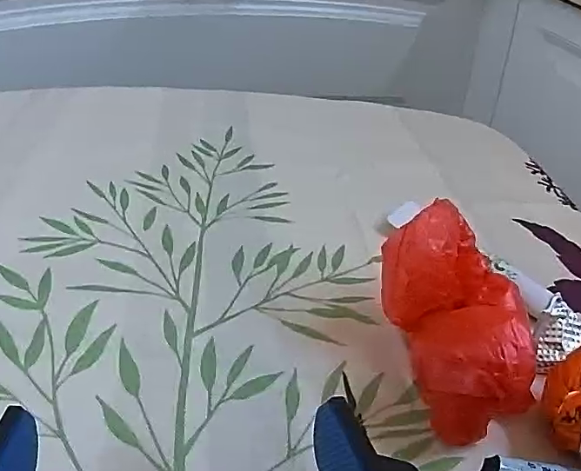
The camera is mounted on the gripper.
Where in the image can you see a crumpled red plastic bag? It may not be in the frame, in which case answer "N/A".
Answer: column 455, row 324
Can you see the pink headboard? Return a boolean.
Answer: False
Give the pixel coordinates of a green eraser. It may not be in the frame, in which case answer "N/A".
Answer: N/A
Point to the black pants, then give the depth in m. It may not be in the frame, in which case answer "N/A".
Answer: N/A
how about the point at column 499, row 122, is it farther than 0.4 m from the camera
Return a boolean.
Answer: True
